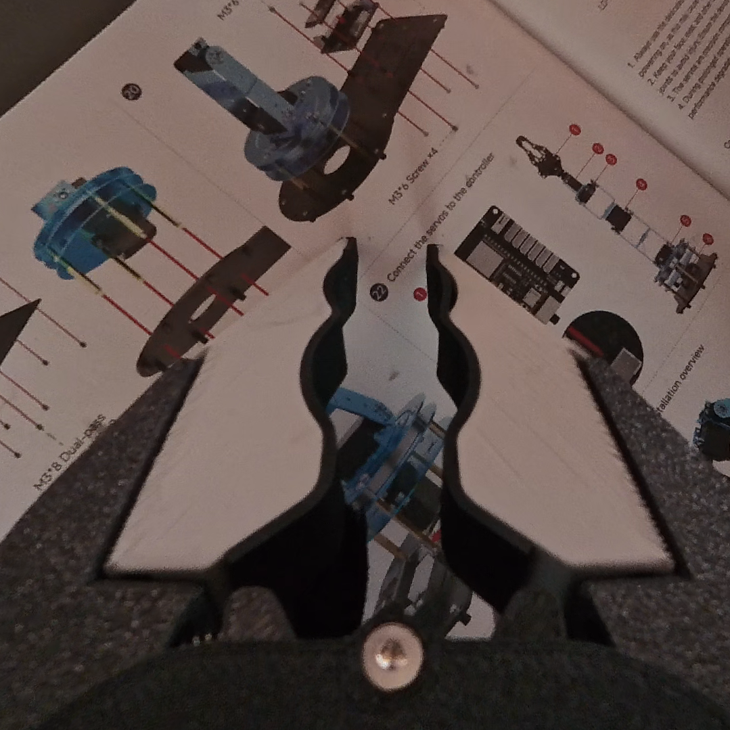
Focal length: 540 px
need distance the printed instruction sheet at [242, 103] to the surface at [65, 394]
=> Roughly 9.2 cm.
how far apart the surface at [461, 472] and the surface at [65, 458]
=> Approximately 11.1 cm.
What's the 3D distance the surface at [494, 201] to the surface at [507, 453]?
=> My estimate is 10.3 cm.
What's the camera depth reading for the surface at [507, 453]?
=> 7.8 cm or so.
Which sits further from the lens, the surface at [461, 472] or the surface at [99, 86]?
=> I think the surface at [99, 86].
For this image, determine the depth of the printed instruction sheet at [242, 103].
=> Somewhere near 15.2 cm.
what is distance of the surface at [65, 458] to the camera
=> Its depth is about 14.5 cm.
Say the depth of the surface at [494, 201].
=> The camera is 15.7 cm from the surface at [494, 201].
